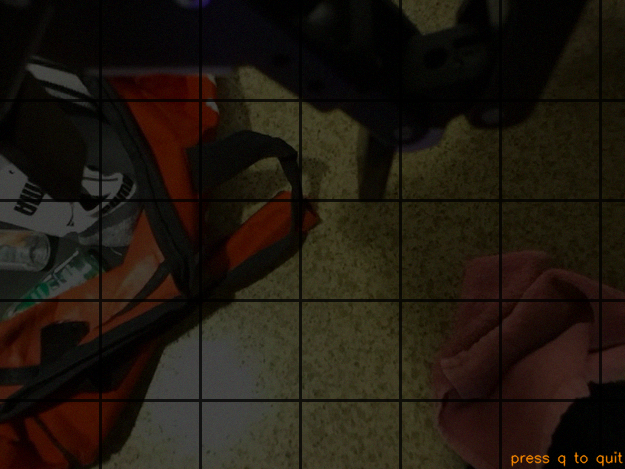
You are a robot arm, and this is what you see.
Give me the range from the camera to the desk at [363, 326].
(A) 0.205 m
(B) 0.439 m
B
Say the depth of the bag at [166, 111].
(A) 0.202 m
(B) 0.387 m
B
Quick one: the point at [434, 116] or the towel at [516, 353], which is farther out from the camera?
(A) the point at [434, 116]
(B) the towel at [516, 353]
B
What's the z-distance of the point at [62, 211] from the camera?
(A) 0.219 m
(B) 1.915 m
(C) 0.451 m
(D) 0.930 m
C
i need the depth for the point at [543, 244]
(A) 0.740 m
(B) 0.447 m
B
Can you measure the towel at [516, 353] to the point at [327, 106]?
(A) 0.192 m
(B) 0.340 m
B
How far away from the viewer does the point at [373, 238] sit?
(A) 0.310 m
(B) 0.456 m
B
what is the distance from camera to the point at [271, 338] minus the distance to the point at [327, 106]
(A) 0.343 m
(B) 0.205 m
A
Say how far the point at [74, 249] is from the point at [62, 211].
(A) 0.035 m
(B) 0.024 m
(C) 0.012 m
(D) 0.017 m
A
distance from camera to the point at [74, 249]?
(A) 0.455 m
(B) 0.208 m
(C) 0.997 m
A
